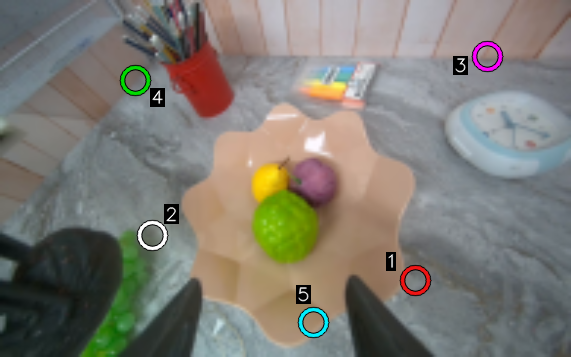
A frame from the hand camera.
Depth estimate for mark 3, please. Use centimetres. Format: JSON {"estimate_cm": 34}
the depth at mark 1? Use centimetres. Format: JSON {"estimate_cm": 21}
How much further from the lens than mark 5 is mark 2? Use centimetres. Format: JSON {"estimate_cm": 15}
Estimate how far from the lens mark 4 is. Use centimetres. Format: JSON {"estimate_cm": 66}
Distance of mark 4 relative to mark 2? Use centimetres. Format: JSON {"estimate_cm": 57}
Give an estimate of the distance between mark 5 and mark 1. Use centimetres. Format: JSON {"estimate_cm": 12}
